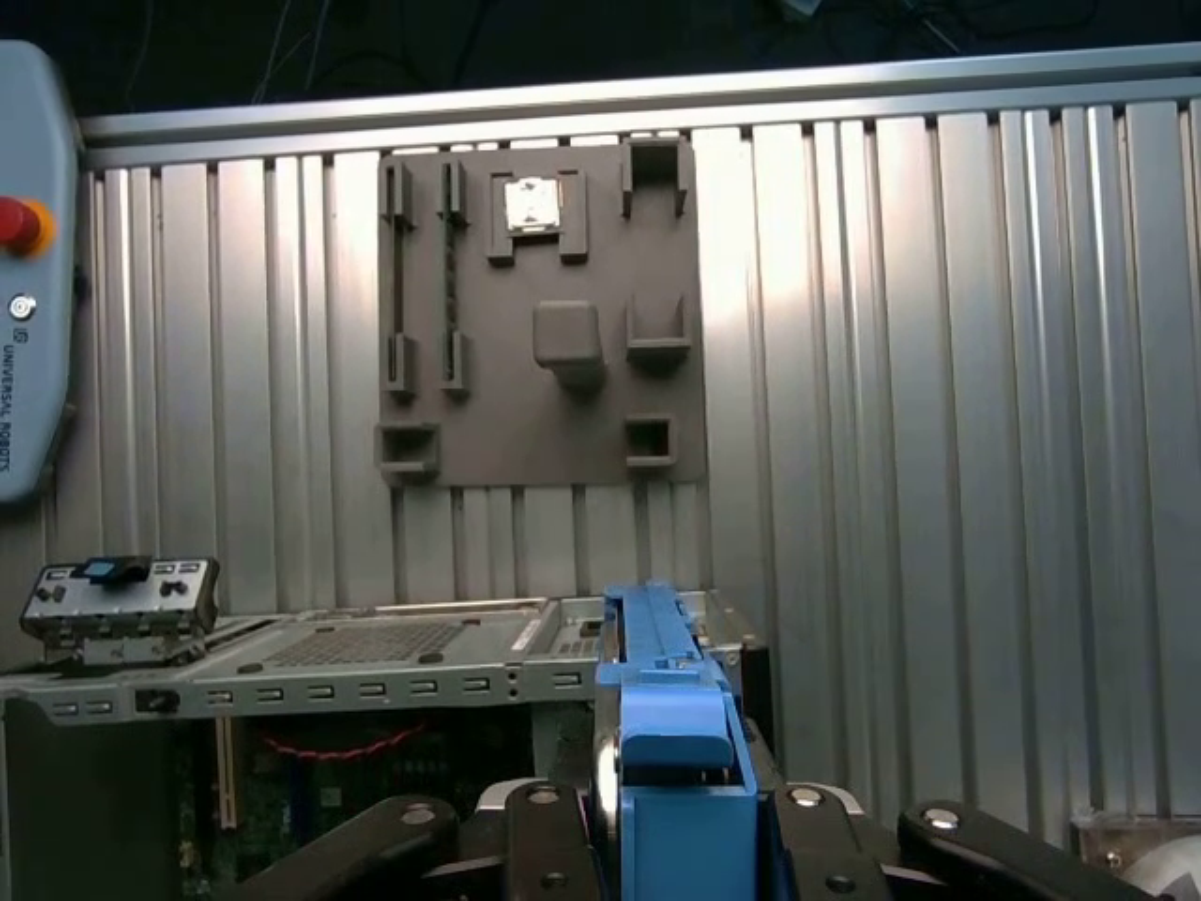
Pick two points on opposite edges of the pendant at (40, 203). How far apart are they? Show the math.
Physical size: about 28.1 cm
Endpoints: (40, 49), (40, 487)
Size in pixels = 487 - 49 = 438 px
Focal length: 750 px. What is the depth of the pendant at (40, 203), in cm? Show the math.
Distance = focal length * physical size / size in pixels = 750 * 28.1 / 438 = 48.1 cm
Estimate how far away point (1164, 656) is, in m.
0.461
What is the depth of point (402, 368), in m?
0.459
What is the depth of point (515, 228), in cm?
46.9
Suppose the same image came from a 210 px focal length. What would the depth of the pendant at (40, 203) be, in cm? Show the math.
Distance = focal length * physical size / size in pixels = 210 * 28.1 / 438 = 13.5 cm
